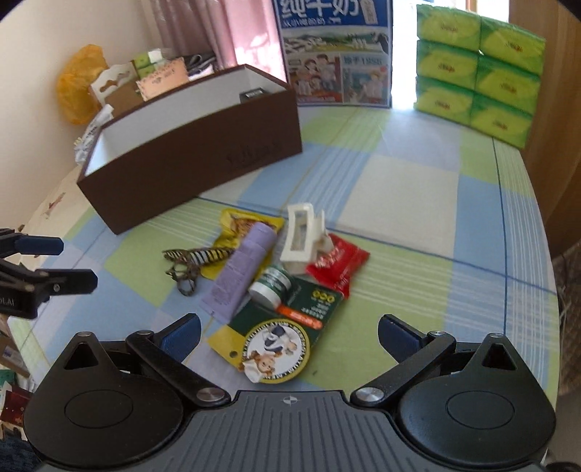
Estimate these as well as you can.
Q1. I want to know how far the green card pack near (291, 327) is from the camera. Roughly is fine.
A1. 24 centimetres

Q2. For this image, is the camera closer to the blue milk carton near (334, 51) or not, when compared with the purple tube near (243, 269)?
A2. No

Q3. Please report the distance between the lens and the open brown box near (203, 160). Roughly is fine.
A3. 36 centimetres

Q4. I want to know how far the red packet near (338, 263) is from the camera. Roughly is fine.
A4. 26 centimetres

Q5. Let me check the distance from the red packet near (338, 263) to the blue milk carton near (334, 51). Roughly is fine.
A5. 44 centimetres

Q6. What's the distance to the small white jar near (272, 283) from the camera position? Roughly is fine.
A6. 25 centimetres

Q7. Distance between the purple tube near (243, 269) and the small white jar near (272, 283) please
Roughly is fine.
A7. 4 centimetres

Q8. Estimate how far from the lens the spot at pixel (330, 126) is. Roughly is fine.
A8. 48 centimetres

